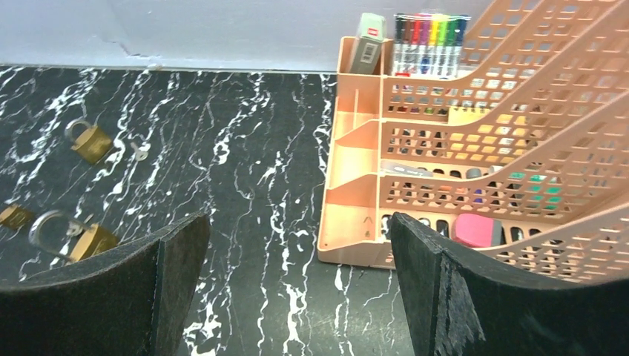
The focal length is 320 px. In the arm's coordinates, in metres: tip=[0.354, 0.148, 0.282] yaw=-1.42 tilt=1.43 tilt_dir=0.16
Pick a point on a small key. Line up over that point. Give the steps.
Small key: at (140, 153)
Going straight down, the gripper lands at: (321, 316)
Offset right in the picture ≈ -0.280 m
Offset up in the picture ≈ 0.242 m
Picture right, in the arm's axes = (cos(yaw), sin(yaw)) = (cos(-1.42), sin(-1.42)) = (0.150, -0.989)
Picture up, in the arm's axes = (-sin(yaw), cos(yaw)) = (0.989, 0.150)
Move = offset right × picture right + offset up × picture up = -0.280 × (0.150, -0.989) + 0.242 × (0.989, 0.150) = (0.197, 0.313) m
Goal = tip + move = (0.354, 0.148) + (0.197, 0.313) = (0.551, 0.461) m
Distance to move = √(0.197² + 0.313²) = 0.370 m
Lined up before moving (within 0.02 m)? 0.370 ≥ 0.02, so no
